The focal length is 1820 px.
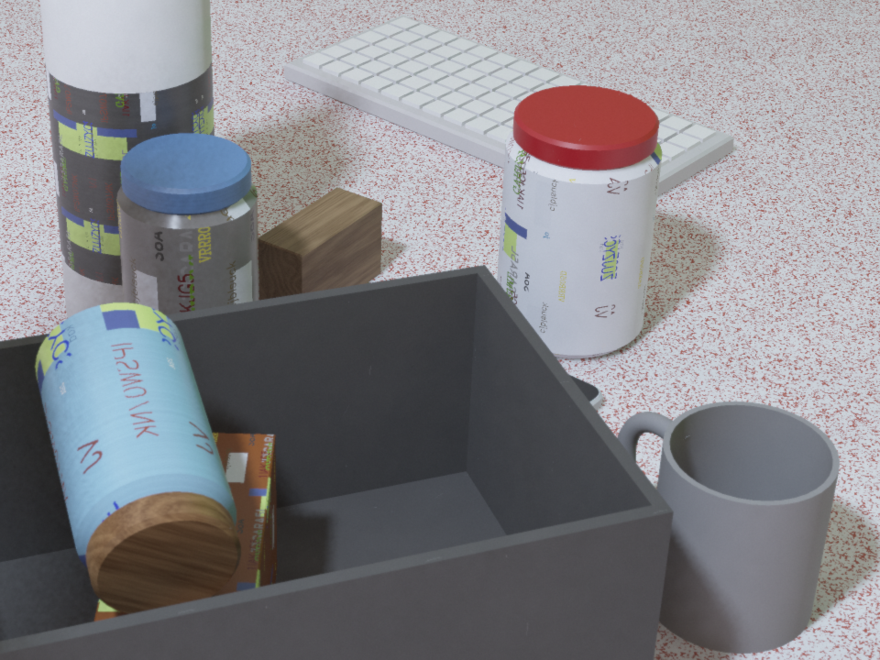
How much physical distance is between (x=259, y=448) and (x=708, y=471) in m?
0.214

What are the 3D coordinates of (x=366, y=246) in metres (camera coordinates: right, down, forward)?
(-0.043, -0.049, 1.066)

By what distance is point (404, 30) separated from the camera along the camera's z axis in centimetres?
136.9

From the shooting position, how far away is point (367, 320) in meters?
0.853

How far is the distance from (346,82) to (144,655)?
702 millimetres

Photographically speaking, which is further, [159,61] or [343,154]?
[343,154]

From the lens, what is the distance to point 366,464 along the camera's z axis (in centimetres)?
89.8

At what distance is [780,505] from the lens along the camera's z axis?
776 millimetres

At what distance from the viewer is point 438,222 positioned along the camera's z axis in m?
1.150

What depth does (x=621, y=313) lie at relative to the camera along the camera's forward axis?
100.9 centimetres

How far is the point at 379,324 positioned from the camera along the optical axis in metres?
0.857

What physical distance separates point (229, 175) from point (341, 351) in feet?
0.388

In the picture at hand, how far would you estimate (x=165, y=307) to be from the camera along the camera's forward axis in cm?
92.9

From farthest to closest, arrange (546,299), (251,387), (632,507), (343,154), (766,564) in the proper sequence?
(343,154), (546,299), (251,387), (766,564), (632,507)

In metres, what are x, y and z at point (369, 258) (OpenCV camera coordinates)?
(-0.041, -0.042, 1.075)

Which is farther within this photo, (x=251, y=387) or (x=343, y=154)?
(x=343, y=154)

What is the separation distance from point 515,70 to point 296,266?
1.182ft
